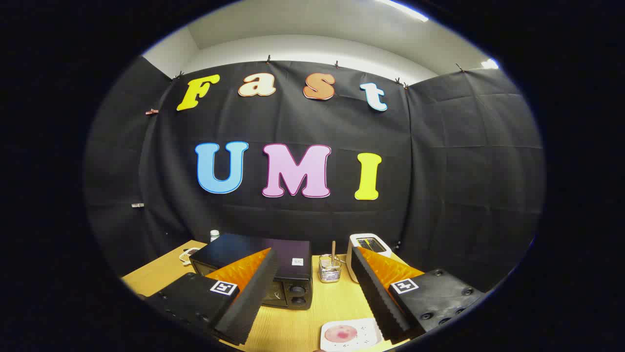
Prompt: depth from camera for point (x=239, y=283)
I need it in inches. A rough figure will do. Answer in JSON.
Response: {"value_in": 3}

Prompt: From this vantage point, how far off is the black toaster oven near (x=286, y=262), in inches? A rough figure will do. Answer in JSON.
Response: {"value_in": 14}

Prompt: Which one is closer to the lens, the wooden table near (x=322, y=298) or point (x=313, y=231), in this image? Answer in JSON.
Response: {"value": "wooden table near (x=322, y=298)"}

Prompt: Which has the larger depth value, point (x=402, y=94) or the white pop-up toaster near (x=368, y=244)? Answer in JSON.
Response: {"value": "point (x=402, y=94)"}

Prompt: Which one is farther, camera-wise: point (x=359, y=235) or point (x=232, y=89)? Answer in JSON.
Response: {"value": "point (x=232, y=89)"}

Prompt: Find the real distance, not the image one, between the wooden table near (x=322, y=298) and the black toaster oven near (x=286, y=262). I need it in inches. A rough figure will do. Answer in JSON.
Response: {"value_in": 9}

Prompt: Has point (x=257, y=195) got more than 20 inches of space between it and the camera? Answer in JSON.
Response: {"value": true}

